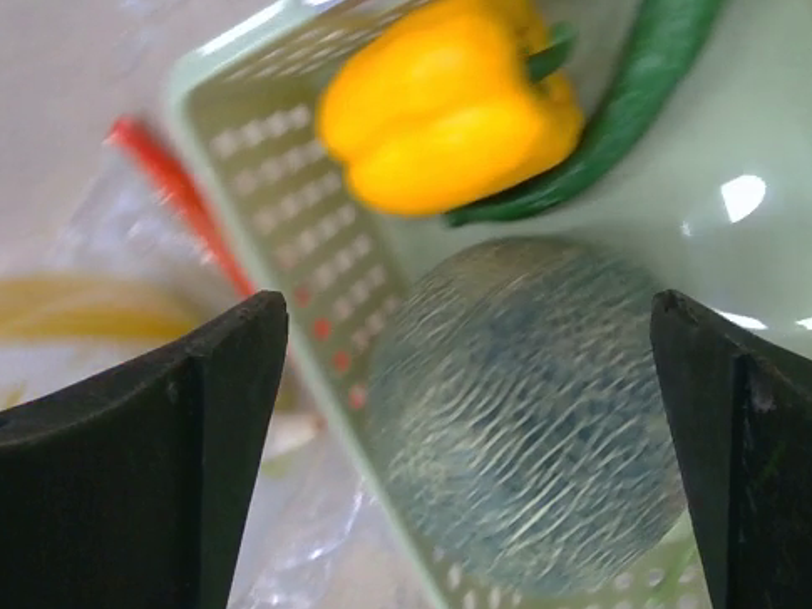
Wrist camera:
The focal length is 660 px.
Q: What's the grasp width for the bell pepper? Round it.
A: Probably around 9 cm.
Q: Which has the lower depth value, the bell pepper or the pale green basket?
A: the bell pepper
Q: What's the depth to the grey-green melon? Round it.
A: The grey-green melon sits about 18 cm away.
